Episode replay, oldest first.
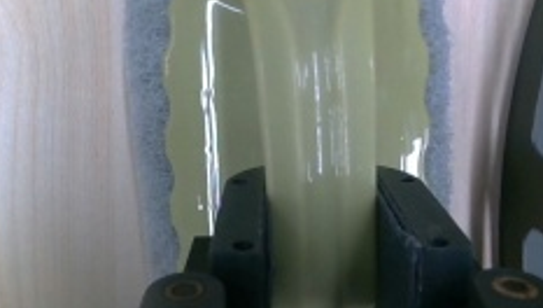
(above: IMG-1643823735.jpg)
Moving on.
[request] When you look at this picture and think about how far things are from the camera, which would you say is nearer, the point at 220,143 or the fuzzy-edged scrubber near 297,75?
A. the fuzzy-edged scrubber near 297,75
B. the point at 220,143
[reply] A
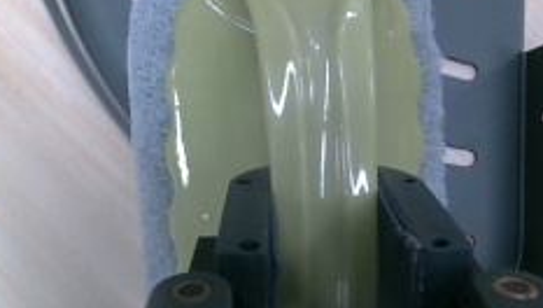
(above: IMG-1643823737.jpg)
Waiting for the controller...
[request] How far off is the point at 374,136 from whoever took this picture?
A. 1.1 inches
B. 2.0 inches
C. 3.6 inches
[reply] C
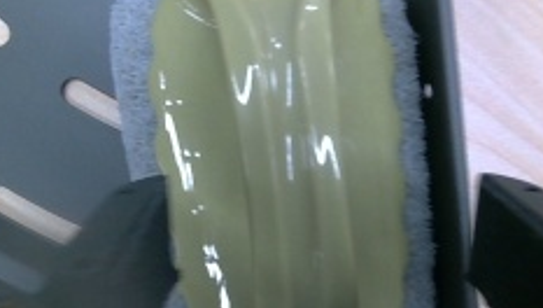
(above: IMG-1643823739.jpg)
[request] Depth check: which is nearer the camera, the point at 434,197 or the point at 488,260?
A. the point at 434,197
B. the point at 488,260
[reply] B
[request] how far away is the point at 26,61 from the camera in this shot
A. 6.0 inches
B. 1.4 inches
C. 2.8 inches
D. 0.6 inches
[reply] A
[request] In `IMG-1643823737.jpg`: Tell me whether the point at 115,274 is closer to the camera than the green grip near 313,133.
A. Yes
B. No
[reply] B
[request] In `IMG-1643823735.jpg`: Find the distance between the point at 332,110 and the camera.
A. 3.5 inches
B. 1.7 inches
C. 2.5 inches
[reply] A
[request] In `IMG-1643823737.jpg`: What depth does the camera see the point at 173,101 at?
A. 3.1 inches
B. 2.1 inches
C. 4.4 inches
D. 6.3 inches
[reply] C
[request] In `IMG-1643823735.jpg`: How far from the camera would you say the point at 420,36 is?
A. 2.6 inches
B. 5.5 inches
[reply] B
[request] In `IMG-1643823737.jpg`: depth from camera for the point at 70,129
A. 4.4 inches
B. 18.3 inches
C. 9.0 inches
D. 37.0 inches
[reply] C
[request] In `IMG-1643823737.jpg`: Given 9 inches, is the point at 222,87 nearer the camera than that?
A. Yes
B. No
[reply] A
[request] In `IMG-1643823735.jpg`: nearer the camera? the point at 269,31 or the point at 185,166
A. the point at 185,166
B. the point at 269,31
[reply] B
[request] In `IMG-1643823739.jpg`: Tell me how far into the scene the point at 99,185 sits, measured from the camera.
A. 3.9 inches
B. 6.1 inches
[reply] B
